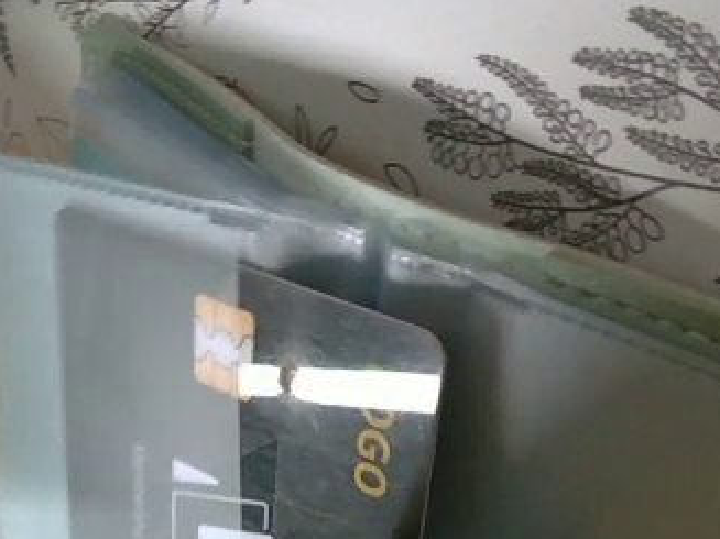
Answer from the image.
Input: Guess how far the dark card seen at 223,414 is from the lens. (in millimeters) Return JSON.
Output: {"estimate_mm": 101}
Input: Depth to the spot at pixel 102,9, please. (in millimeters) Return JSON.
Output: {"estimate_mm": 147}
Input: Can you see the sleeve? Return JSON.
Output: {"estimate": true}
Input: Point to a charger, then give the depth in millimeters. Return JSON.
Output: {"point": null, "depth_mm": null}
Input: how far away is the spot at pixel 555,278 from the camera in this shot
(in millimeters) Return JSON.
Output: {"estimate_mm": 83}
